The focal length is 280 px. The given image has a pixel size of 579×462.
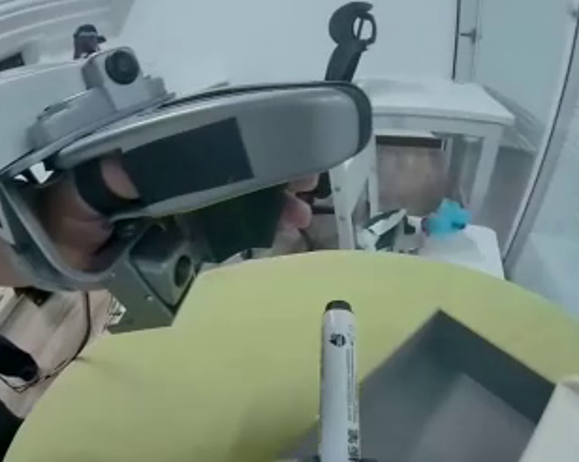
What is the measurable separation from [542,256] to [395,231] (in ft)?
1.52

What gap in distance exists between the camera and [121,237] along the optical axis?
0.13m

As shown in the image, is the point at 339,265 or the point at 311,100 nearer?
the point at 311,100

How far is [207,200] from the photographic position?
0.10 metres

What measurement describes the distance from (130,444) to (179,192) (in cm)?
27.5

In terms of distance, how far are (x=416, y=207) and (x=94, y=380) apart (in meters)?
1.99

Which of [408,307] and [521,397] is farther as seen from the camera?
[408,307]

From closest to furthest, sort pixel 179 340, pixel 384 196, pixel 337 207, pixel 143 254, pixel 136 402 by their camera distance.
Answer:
pixel 143 254
pixel 136 402
pixel 179 340
pixel 337 207
pixel 384 196

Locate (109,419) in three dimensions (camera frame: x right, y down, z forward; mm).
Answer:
(-206, 187, 243)

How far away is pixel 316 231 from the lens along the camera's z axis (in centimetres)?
180.1

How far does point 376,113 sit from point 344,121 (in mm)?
924

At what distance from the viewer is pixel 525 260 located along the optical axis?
2.548 ft

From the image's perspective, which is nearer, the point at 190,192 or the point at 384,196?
the point at 190,192

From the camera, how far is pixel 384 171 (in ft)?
7.82

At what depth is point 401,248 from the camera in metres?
0.79

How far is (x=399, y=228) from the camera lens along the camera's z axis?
81.9 centimetres

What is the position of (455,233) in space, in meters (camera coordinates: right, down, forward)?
(0.518, -0.015, 0.820)

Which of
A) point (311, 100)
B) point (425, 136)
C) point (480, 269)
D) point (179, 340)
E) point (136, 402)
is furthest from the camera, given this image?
point (425, 136)

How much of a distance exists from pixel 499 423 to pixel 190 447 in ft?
0.92

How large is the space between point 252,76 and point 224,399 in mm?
3113

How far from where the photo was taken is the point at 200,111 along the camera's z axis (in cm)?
8.9

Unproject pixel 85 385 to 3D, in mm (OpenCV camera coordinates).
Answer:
(-264, 170, 287)

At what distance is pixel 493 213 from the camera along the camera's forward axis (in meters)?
1.07
